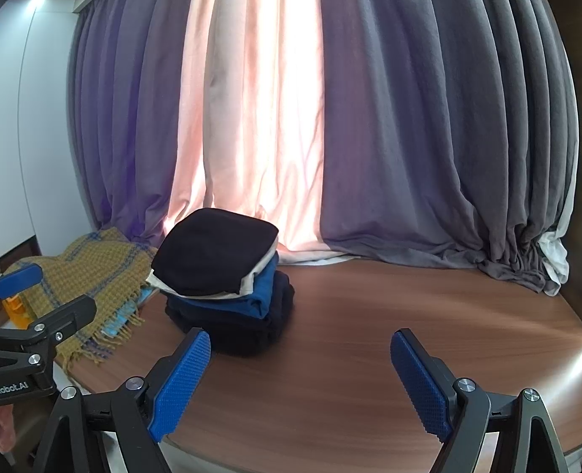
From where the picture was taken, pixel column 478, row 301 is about 494 mm away.
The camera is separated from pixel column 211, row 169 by 632 mm.
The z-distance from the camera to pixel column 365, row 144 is 571 mm.
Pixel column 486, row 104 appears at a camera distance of 405 mm.
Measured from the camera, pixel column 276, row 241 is 502 mm away.
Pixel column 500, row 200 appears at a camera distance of 473 mm.
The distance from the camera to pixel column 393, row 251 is 704 mm.
